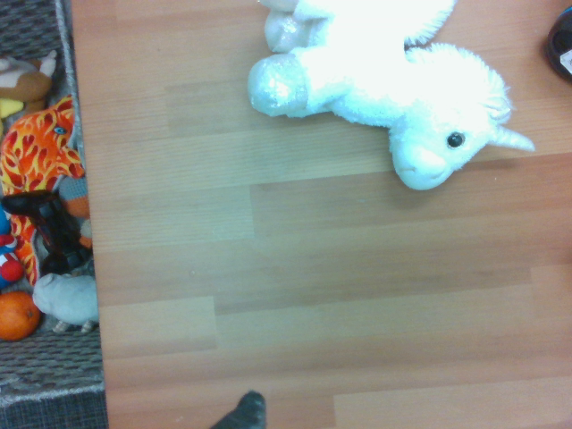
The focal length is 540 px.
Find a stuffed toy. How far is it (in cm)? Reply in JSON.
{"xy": [385, 80], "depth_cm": 39.1}
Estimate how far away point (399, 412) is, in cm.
44.1
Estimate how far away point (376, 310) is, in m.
0.44
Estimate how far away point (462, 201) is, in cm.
44.5
